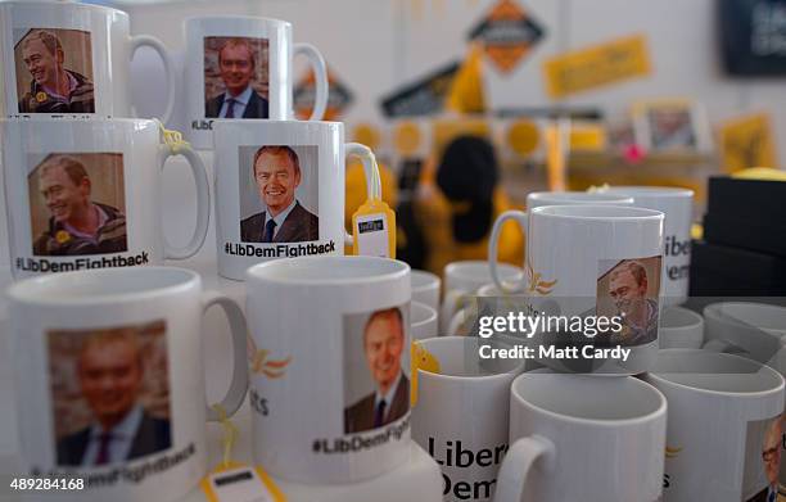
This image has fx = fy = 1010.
Tell me if the printed photo on mug at (109, 393) is wider than 4 centimetres. Return a boolean.
Answer:
True
Tell me if the white coffee mug at (330, 367) is wider than 12 centimetres. Return a boolean.
Answer:
False
The mug rim at (100, 276) length?
Answer:
~8.2 centimetres
How far does the mug rim at (100, 276) sit from the mug handle at (236, 353)?
Answer:
~7.1 centimetres
Quick one: depth of the white coffee mug at (330, 367)?
Answer:
~42.8 centimetres
What's the distance to the yellow ribbon at (226, 435) from the camera position?
Answer:
~46.7 centimetres
Estimate the distance that separates the white coffee mug at (330, 367) and the yellow ribbon at (226, 435).
Answer:
~7.3 centimetres
